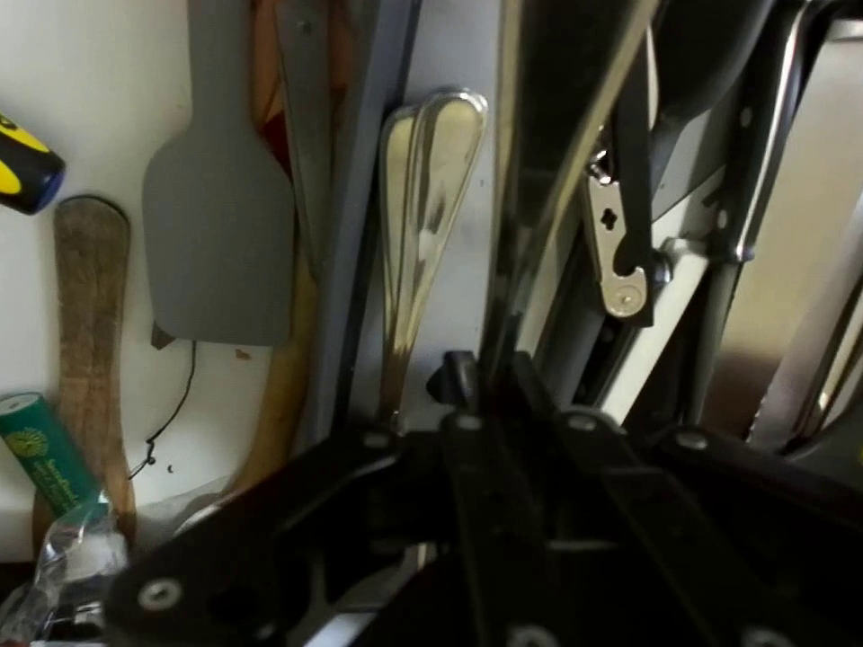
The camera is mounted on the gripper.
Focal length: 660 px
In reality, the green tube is 0.9 in wide.
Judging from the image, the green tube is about 2.2 in long.
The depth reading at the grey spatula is 9.1 in.
